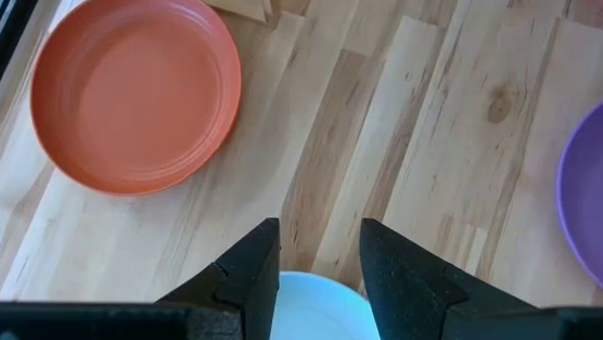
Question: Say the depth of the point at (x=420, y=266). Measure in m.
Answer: 0.074 metres

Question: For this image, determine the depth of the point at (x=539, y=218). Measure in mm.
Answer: 308 millimetres

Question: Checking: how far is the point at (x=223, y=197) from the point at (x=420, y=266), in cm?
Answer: 26.9 centimetres

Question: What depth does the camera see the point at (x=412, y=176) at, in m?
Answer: 0.319 metres

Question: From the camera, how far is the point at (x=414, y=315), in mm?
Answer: 70 millimetres

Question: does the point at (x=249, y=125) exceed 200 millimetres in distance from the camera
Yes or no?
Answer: Yes

